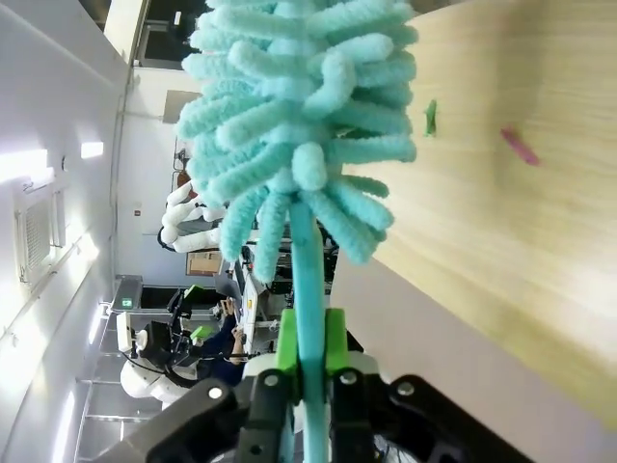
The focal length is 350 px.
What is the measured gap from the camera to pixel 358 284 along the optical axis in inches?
37.92

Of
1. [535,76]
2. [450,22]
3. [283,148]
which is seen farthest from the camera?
[450,22]

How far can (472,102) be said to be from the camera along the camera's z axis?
0.18 meters

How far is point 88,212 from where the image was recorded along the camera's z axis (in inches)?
148.73

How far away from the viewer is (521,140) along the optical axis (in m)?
0.15

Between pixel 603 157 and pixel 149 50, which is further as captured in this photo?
pixel 149 50

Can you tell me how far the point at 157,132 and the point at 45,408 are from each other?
163.01 inches

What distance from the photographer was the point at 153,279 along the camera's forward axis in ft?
18.08

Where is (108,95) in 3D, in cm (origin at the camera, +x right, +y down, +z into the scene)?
(-273.1, -194.7, 393.6)

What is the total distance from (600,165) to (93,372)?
472.6cm

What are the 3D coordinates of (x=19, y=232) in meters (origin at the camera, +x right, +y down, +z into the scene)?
(-2.115, -0.043, 1.927)

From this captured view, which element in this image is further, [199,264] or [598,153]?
[199,264]

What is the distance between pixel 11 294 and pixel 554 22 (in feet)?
9.28

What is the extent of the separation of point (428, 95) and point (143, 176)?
18.187 feet

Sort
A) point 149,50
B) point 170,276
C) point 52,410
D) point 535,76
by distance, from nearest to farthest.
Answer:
point 535,76 → point 52,410 → point 149,50 → point 170,276

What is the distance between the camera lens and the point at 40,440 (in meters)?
1.90

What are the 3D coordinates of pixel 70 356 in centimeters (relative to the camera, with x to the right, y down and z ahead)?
(-261.0, 128.9, 305.0)

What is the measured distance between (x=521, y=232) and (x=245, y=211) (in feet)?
0.43

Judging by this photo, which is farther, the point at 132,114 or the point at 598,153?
the point at 132,114

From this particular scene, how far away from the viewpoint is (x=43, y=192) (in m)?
2.34

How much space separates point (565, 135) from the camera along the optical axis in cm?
12.4

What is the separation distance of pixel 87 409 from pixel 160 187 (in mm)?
3440

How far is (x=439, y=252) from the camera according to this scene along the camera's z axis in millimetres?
208
